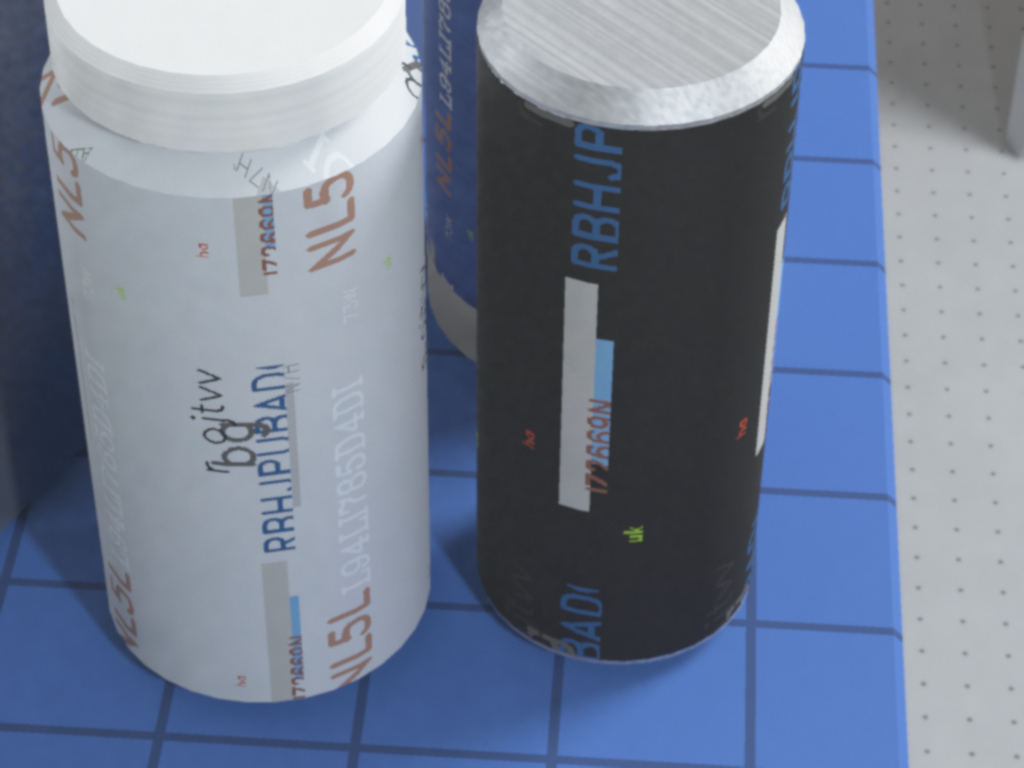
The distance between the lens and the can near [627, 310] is 45.2 centimeters.
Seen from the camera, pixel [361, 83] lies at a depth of 42.3 centimeters.
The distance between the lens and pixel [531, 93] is 43.1 centimeters.
